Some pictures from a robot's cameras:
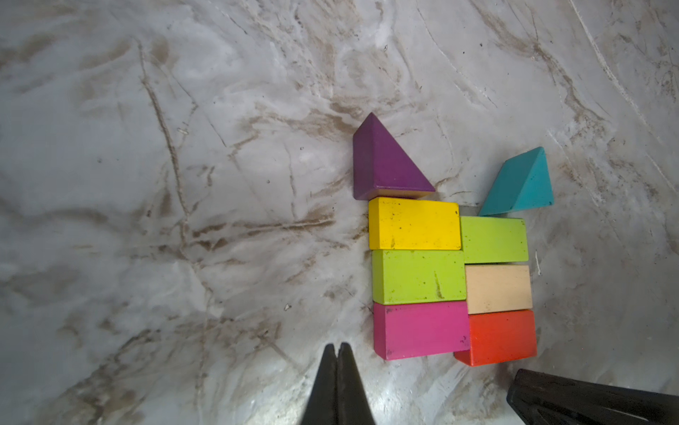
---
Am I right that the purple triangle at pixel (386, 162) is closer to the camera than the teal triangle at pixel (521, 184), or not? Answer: yes
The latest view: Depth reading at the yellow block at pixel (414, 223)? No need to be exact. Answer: Somewhere near 149 mm.
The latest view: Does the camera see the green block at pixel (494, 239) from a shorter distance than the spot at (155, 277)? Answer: no
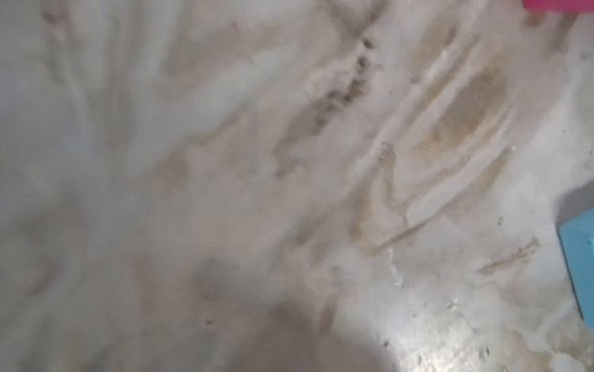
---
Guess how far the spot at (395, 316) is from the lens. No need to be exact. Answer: Approximately 101 mm.
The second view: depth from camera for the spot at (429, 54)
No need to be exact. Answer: Approximately 98 mm.
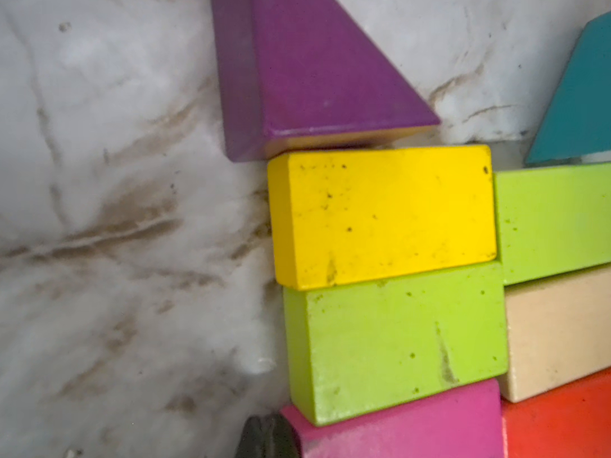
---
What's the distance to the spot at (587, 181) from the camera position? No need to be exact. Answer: Depth: 125 mm.
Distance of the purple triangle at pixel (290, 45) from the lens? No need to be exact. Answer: 68 mm, roughly.
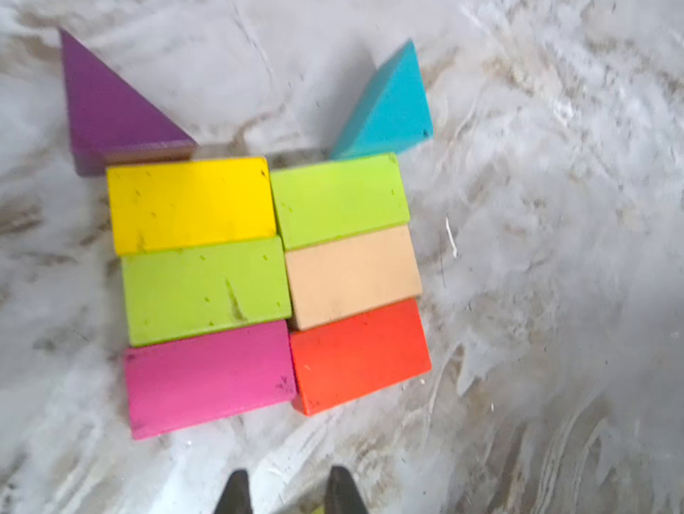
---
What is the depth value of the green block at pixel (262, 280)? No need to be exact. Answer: The green block at pixel (262, 280) sits about 183 mm away.
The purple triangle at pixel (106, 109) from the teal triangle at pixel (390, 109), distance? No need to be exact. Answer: Straight line: 109 mm.
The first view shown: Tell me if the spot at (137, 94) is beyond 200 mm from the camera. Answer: no
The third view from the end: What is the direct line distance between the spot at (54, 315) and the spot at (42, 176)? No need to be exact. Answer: roughly 23 mm
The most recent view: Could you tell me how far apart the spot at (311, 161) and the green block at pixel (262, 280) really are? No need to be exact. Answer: Around 58 mm, point to point.
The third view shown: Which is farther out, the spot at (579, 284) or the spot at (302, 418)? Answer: The spot at (579, 284) is the more distant one.
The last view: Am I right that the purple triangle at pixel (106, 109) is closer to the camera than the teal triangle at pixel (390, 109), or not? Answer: yes
